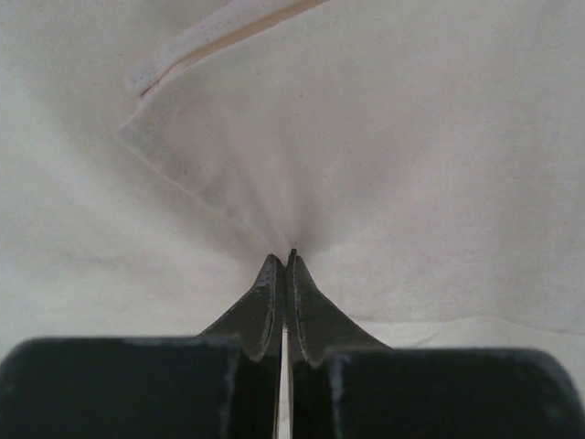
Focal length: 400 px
Relative to the camera, pixel (279, 275) sits at a depth of 120 millimeters.
Of pixel (556, 196) and pixel (303, 296), the more remote from the camera is pixel (556, 196).
In terms of distance to the camera, between pixel (455, 313) and pixel (396, 155) the larger belongs to pixel (455, 313).
